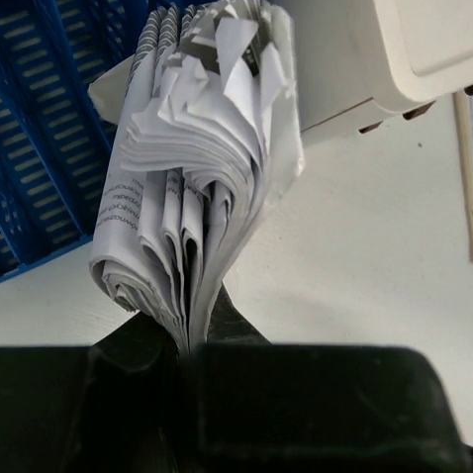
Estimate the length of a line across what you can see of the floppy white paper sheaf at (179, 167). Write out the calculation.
Physical size ≈ 4.8 cm
Opposite edges: (111, 154), (287, 189)
Apparent size = √((287 - 111)² + (189 - 154)²) = 179 px
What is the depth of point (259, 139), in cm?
9.0
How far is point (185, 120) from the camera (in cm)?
9.0
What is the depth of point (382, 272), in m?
0.522
